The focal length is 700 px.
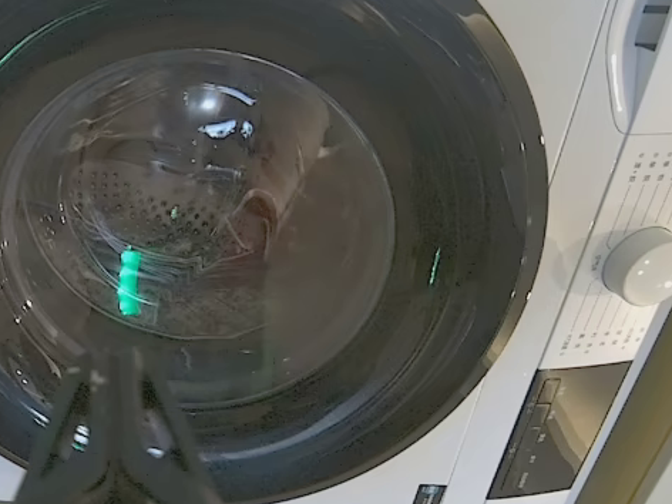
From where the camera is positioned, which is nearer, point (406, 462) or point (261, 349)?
point (261, 349)

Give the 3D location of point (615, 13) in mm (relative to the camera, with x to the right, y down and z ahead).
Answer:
(155, -136, 459)

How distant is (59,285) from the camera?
0.53 metres

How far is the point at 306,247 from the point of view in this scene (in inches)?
20.85

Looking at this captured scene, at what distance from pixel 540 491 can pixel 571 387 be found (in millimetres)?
130

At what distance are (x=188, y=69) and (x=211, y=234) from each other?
127 mm

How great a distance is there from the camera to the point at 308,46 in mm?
432

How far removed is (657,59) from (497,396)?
269 mm

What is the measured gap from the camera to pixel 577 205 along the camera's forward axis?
521 millimetres

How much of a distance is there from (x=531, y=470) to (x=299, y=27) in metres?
0.44

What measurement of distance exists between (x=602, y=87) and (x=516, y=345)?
7.80 inches

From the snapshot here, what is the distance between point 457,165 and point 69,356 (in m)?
0.32

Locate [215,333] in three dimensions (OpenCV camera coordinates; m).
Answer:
(-0.095, 0.066, 0.563)

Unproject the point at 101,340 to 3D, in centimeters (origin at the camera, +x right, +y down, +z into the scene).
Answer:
(-18.9, 7.3, 54.9)

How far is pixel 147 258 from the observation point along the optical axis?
1.723 ft

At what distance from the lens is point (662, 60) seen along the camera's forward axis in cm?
47.9

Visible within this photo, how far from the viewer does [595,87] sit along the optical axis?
1.574 feet

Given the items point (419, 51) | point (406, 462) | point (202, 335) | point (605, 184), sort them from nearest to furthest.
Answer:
point (419, 51) < point (605, 184) < point (202, 335) < point (406, 462)

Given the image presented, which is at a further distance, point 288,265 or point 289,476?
point 289,476

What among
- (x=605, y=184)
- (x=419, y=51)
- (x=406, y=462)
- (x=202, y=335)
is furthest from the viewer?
(x=406, y=462)

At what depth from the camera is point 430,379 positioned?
55.9cm

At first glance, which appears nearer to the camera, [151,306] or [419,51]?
[419,51]

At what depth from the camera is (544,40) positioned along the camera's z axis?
461 millimetres
